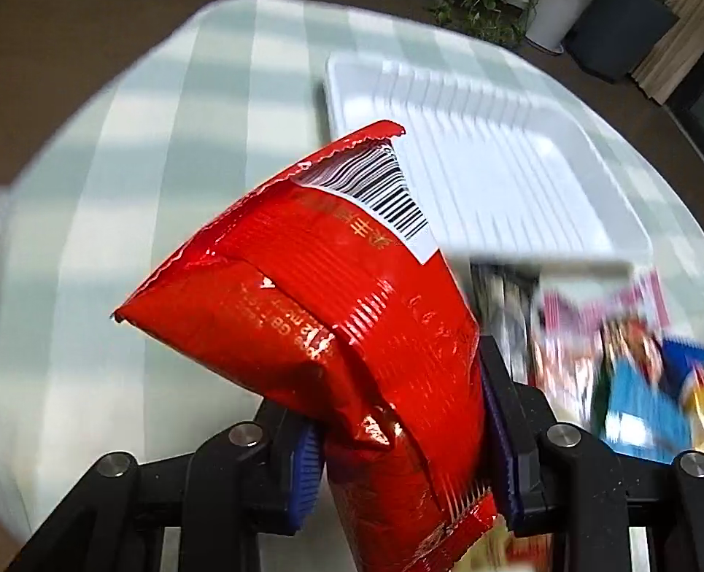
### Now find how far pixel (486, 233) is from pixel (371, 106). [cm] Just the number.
15.2

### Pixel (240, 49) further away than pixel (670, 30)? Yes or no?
No

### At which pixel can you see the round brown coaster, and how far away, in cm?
No round brown coaster in this image

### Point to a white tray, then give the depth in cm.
(564, 147), 42.5 cm

